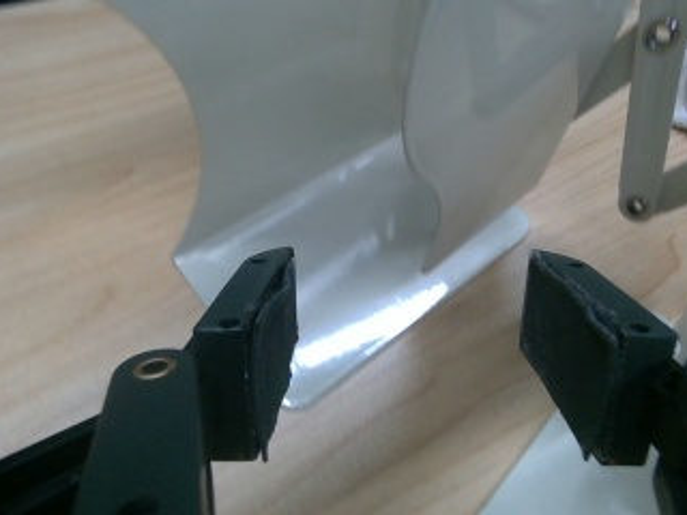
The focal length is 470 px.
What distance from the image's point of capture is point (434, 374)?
6.72 inches

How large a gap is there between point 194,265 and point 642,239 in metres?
0.200

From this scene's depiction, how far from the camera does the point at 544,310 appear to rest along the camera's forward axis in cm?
8.7

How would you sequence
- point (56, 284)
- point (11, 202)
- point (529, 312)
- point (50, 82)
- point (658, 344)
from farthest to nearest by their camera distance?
point (50, 82), point (11, 202), point (56, 284), point (529, 312), point (658, 344)

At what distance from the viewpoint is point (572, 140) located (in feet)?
0.797

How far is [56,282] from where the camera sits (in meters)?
0.191

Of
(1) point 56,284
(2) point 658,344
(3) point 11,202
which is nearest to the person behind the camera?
(2) point 658,344

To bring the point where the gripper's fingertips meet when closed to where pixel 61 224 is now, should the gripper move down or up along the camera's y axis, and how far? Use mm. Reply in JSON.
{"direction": "up", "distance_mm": 22}

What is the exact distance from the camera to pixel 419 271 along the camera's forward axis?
0.195 metres

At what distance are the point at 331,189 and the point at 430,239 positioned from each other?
52 mm

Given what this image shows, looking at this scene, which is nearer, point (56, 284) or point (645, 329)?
point (645, 329)

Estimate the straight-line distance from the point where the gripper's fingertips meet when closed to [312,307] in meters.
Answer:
0.078

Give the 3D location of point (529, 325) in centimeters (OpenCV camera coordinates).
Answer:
(3.8, 1.4, 9.3)

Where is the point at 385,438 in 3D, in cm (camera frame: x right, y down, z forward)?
(1.4, 6.2, 15.8)

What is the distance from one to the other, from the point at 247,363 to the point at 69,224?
17.8 cm

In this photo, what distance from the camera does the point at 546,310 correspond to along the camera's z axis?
0.087m

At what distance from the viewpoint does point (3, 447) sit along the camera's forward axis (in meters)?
0.156

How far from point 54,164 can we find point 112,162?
1.05 inches

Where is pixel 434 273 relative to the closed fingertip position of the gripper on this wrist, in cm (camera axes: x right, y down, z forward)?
(2.4, -0.1, 8.2)

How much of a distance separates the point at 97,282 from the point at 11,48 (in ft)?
0.601

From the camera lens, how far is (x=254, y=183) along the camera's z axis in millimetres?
205

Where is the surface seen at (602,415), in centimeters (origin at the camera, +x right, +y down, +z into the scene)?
(3.9, 2.4, 6.8)

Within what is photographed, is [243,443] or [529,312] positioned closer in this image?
[243,443]

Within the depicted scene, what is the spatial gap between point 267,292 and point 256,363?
14 mm

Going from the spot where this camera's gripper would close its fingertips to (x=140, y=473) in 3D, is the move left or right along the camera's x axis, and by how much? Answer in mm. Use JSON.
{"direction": "left", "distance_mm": 35}

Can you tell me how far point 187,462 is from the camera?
0.155ft

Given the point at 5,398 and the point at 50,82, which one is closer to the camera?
the point at 5,398
